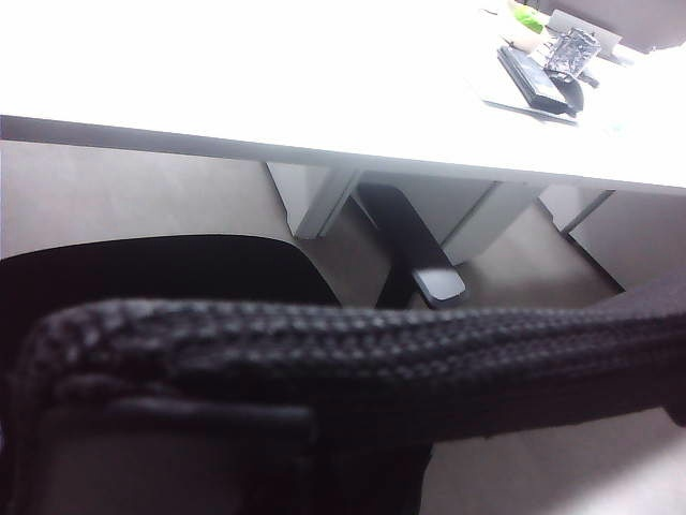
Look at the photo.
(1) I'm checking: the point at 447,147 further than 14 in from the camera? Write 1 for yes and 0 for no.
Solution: 1
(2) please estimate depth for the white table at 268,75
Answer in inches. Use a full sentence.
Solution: The camera is separated from the white table at 268,75 by 22.1 in.
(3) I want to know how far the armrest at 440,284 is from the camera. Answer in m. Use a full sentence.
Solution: The distance between the lens and the armrest at 440,284 is 0.643 m.
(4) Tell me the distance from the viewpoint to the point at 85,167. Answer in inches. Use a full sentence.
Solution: Looking through the camera, the point at 85,167 is about 52.5 in away.
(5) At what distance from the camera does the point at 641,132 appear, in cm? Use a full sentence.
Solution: From the lens, the point at 641,132 is about 111.9 cm away.
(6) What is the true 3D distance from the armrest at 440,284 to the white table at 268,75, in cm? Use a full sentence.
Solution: The straight-line distance between the armrest at 440,284 and the white table at 268,75 is 33.4 cm.
